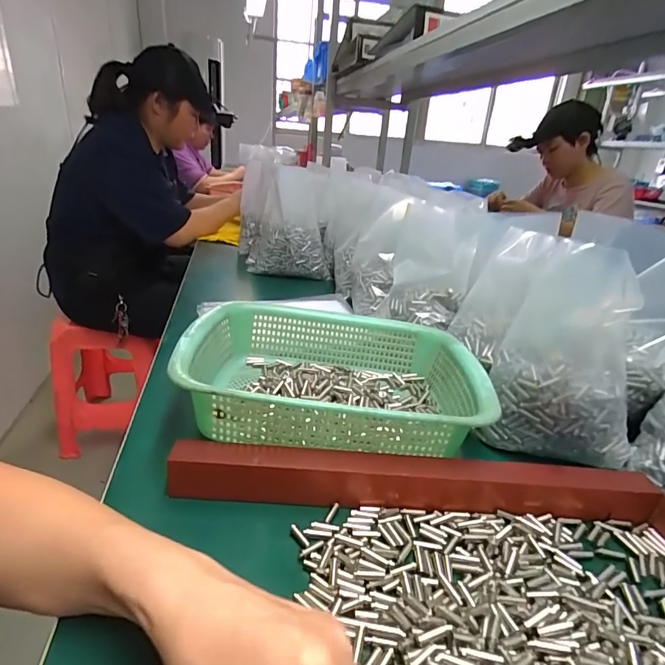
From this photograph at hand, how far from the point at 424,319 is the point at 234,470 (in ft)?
1.138

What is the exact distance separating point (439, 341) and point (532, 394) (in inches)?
5.88

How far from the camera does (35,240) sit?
3.691 ft

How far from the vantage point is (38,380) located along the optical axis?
1.320 m

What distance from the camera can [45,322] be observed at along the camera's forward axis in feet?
4.119

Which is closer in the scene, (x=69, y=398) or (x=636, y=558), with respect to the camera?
(x=636, y=558)

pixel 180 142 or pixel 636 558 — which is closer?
pixel 636 558

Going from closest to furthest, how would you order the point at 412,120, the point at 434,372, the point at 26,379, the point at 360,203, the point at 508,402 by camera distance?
the point at 508,402 → the point at 434,372 → the point at 360,203 → the point at 26,379 → the point at 412,120

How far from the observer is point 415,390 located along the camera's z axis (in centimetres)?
51.7

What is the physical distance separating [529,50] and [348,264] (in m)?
0.509

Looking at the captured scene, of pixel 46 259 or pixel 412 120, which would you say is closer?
pixel 46 259

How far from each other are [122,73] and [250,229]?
19.51 inches

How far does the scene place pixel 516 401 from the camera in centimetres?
40.8

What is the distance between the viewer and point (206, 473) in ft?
1.070

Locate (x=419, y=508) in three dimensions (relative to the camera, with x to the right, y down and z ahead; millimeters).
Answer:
(72, 145, 347)

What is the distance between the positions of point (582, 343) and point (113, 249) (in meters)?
1.128

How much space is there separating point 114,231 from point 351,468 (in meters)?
1.055

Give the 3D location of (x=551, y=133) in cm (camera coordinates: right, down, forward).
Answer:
(74.8, -67.9, 144.2)

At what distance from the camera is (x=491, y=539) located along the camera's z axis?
0.317 meters

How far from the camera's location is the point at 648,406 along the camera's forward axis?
44.0cm

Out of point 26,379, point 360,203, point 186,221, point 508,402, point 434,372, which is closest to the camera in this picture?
point 508,402

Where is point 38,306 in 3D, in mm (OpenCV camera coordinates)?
(-857, -77, 1228)

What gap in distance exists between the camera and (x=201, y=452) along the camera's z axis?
333mm
